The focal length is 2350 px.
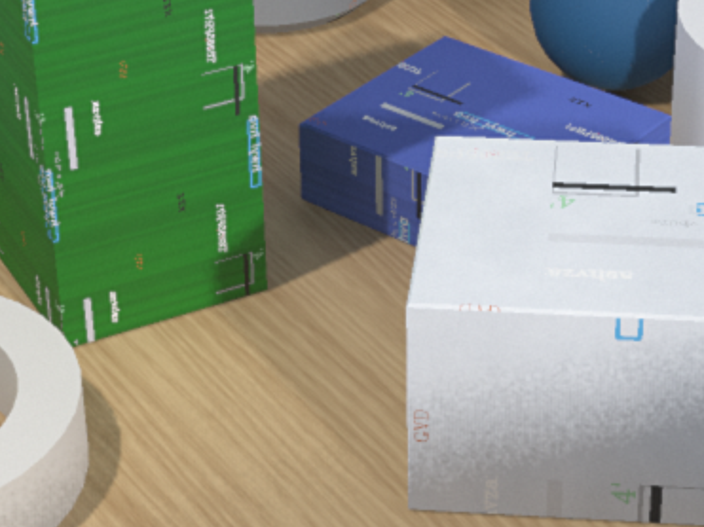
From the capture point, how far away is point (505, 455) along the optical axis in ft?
1.92

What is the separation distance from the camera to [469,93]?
28.57 inches

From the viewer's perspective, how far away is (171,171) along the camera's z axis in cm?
64.9

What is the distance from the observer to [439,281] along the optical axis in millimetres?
573

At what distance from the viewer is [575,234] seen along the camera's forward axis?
0.59 meters

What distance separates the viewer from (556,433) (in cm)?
58.0
